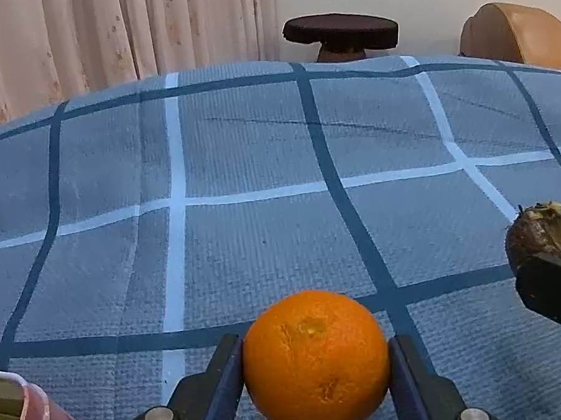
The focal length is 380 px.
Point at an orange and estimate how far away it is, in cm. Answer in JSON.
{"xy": [314, 351], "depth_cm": 10.0}
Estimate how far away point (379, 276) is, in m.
0.192
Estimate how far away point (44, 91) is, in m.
0.864
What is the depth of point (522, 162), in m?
0.276
